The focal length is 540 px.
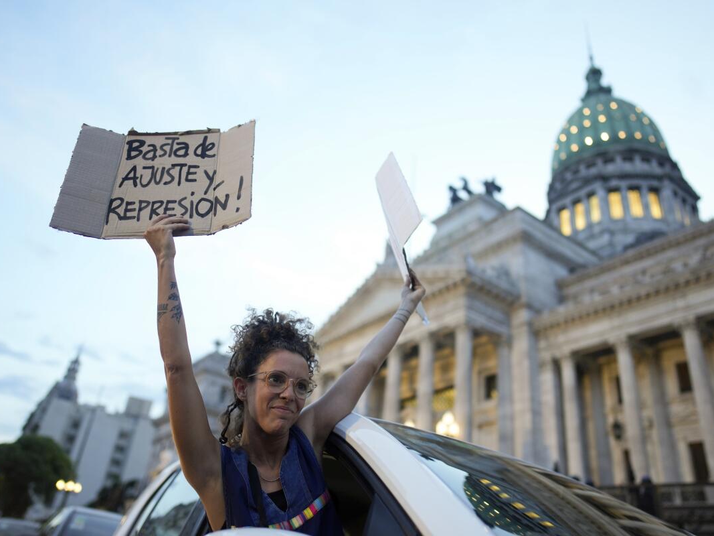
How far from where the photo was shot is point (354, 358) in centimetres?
3171

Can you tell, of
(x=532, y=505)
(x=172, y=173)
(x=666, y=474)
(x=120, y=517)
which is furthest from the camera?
(x=666, y=474)

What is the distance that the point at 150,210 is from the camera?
2.50 meters

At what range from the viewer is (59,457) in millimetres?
48846

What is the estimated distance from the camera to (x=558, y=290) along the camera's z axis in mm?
32629

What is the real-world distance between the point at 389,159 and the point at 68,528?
532 centimetres

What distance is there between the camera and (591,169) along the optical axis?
50.7m

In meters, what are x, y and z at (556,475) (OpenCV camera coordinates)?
(0.90, 0.94, 2.50)

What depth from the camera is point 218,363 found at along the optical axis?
61.3m

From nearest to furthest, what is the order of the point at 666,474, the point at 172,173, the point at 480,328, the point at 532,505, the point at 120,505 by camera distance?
the point at 532,505
the point at 172,173
the point at 666,474
the point at 480,328
the point at 120,505

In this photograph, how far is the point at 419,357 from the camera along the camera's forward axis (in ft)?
93.3

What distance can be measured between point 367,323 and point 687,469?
54.3 ft

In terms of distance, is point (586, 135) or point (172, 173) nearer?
point (172, 173)

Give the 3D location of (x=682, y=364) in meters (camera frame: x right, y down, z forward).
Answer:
(14.67, 4.34, 25.07)

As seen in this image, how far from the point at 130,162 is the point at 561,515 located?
239cm

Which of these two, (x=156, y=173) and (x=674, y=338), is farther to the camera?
(x=674, y=338)

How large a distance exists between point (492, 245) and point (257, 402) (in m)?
32.6

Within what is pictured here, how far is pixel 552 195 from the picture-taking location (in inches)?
2132

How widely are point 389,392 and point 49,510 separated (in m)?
66.4

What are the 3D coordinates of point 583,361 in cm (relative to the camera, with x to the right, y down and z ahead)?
(1117, 462, 2731)

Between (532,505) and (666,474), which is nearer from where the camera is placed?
(532,505)

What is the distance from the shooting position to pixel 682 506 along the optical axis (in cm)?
1662

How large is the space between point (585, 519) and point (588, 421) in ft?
92.2
